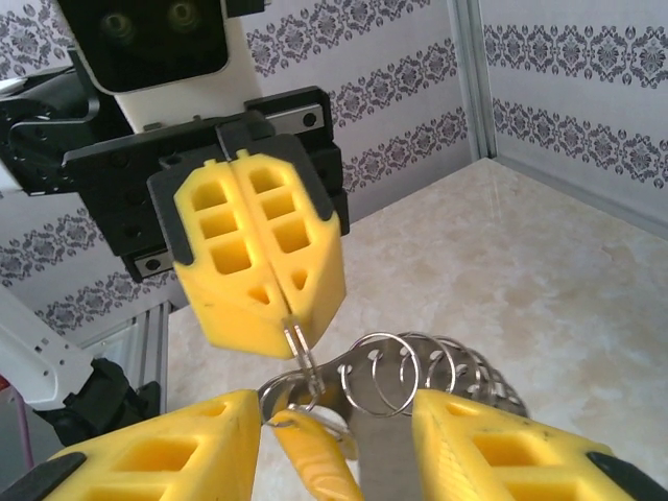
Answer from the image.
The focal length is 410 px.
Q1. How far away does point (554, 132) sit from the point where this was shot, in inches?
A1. It's roughly 26.9 inches from the lens.

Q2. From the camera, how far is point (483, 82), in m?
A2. Maybe 0.787 metres.

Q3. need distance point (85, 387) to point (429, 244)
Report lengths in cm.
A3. About 52.3 centimetres, straight-line.

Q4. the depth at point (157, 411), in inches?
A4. Roughly 22.9 inches.

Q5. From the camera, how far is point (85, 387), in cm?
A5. I'd say 47.1 centimetres.

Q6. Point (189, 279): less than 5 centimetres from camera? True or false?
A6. false

